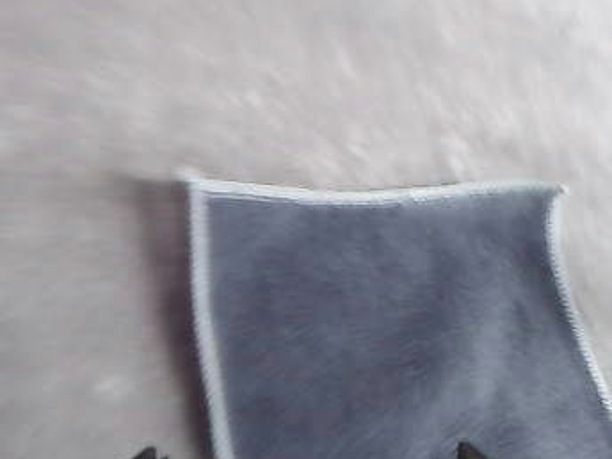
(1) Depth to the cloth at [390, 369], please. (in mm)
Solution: 332mm
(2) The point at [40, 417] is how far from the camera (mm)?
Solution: 233mm
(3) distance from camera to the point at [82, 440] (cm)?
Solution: 23.8cm
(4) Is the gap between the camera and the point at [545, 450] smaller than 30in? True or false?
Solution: true
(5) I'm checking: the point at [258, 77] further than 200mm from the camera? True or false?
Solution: true
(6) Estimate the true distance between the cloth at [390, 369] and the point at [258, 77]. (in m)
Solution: 0.141m
